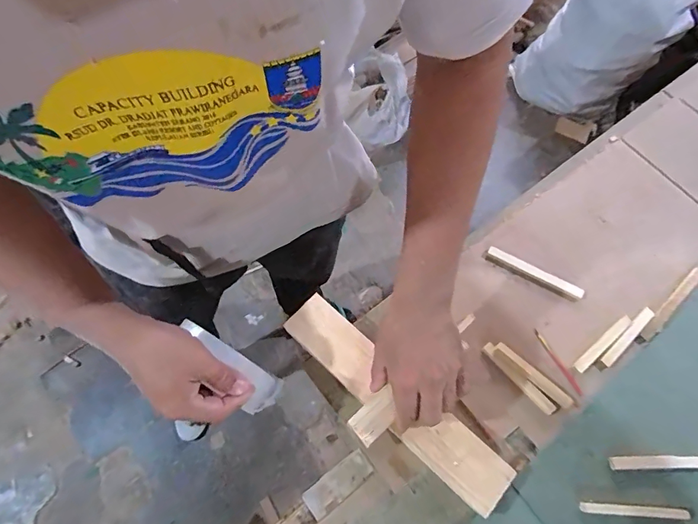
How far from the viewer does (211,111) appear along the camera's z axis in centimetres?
24.8

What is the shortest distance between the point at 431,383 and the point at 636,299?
0.352 meters

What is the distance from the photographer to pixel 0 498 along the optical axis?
45.80 inches

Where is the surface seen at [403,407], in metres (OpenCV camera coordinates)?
(0.056, 0.150, 0.431)

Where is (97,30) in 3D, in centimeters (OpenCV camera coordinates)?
(-11.2, -10.3, 18.5)

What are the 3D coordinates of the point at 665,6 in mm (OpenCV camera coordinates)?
(979, -790, 1290)

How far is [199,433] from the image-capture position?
1.238 m

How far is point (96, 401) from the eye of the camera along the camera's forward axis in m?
1.266

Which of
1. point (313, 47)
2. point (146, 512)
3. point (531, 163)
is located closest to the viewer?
point (313, 47)

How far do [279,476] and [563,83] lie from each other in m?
1.725

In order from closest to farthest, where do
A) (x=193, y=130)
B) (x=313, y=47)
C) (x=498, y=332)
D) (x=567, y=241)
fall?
1. (x=313, y=47)
2. (x=193, y=130)
3. (x=498, y=332)
4. (x=567, y=241)

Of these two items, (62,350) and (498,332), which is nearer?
(498,332)

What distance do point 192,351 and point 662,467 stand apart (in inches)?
21.89

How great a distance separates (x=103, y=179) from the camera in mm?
280

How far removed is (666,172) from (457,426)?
54.0 cm

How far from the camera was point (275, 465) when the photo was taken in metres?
1.202

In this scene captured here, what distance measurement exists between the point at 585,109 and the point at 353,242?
1032 mm

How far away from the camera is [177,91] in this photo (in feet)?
0.753

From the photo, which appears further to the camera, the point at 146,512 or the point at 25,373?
the point at 25,373

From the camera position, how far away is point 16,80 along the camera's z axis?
196 mm

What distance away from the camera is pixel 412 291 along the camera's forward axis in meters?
0.423

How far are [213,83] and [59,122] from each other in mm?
85

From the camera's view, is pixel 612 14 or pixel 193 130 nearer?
pixel 193 130
